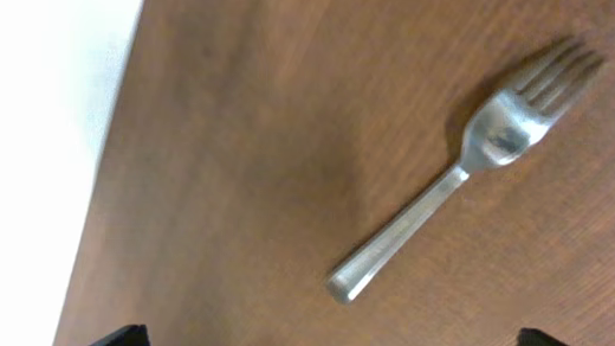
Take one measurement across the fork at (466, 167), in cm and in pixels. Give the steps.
Real size: about 18.6 cm
Endpoints: (339, 300), (583, 47)
Apparent size = sqrt((583 - 339)^2 + (300 - 47)^2) = 351 px
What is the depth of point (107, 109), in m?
0.331
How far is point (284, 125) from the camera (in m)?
0.246
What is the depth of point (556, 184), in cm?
17.8
